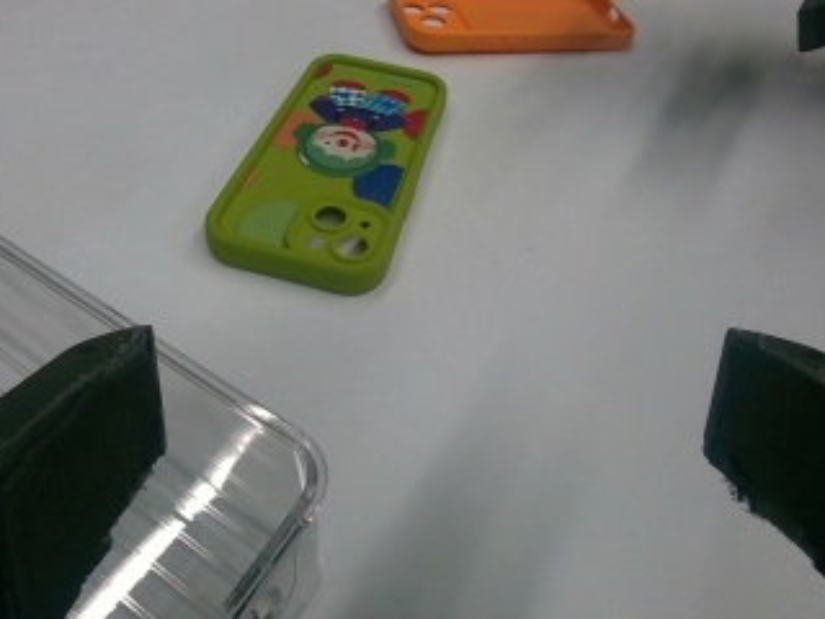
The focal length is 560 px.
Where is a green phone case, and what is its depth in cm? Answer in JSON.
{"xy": [336, 176], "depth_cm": 24.5}
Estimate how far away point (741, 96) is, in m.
0.336
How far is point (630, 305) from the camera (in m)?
0.228
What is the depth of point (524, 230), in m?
0.249
